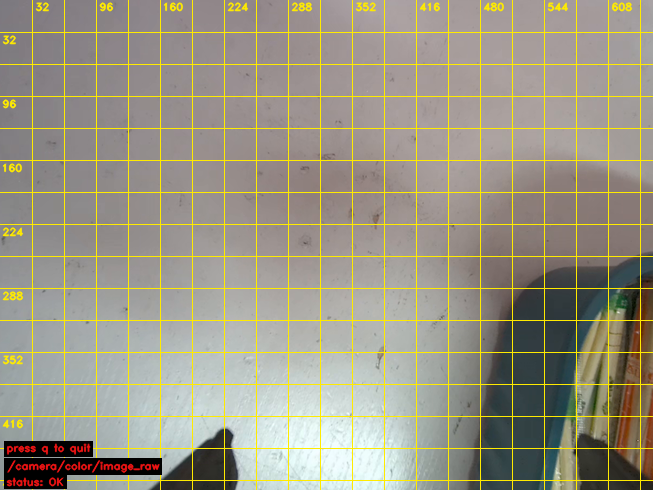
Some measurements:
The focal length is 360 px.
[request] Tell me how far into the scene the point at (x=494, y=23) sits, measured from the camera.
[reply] 17 cm
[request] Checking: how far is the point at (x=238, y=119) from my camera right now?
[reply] 17 cm
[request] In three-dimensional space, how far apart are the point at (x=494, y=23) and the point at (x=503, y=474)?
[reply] 20 cm
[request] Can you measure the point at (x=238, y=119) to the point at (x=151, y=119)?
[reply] 3 cm
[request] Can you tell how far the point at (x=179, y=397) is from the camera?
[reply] 17 cm
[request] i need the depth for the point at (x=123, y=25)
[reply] 16 cm
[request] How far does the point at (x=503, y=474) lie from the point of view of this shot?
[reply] 15 cm
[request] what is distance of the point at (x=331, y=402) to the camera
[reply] 17 cm
